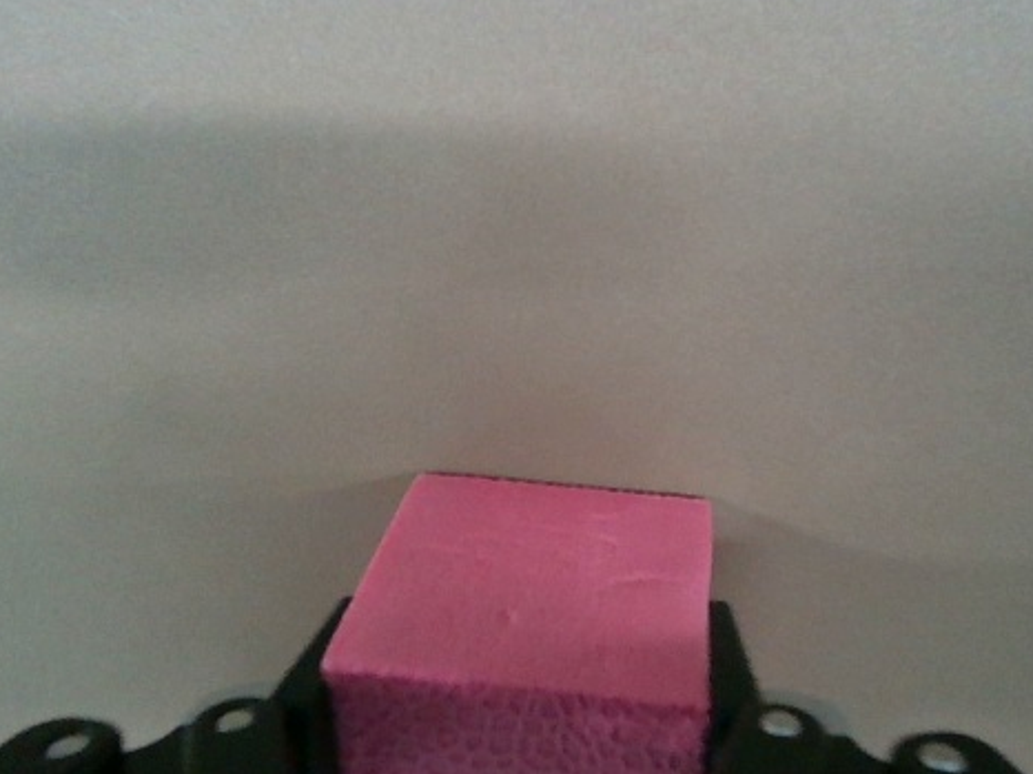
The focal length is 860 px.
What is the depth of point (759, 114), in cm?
14.5
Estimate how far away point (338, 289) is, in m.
0.162
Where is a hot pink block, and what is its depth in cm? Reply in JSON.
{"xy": [519, 655], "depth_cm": 12.7}
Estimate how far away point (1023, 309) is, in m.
0.154
